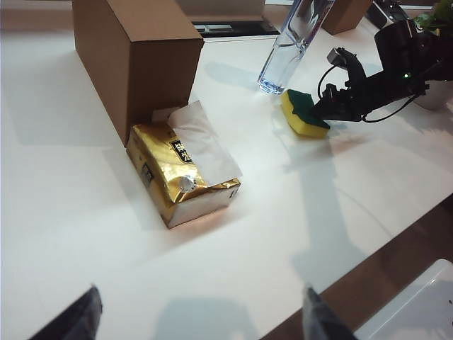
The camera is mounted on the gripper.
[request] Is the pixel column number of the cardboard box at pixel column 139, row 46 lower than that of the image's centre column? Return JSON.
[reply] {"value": "yes"}
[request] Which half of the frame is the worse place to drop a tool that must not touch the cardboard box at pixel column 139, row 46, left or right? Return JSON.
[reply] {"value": "left"}
